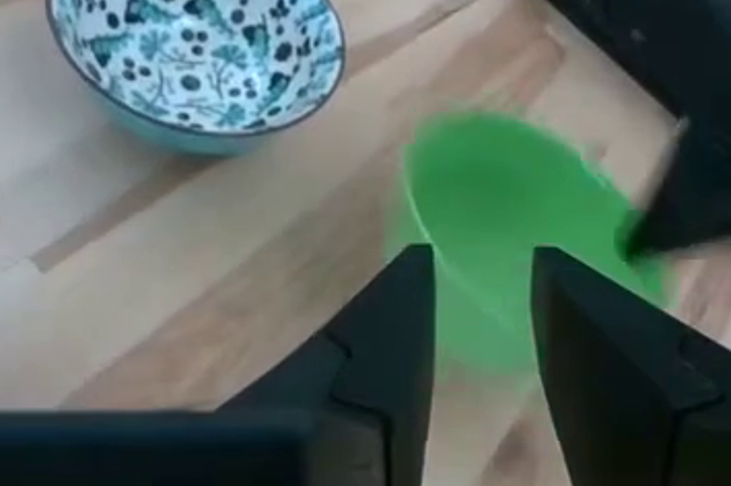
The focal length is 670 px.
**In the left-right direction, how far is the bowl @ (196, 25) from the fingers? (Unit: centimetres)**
12.0 centimetres to the left

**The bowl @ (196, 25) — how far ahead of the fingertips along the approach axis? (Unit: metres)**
about 0.233 metres

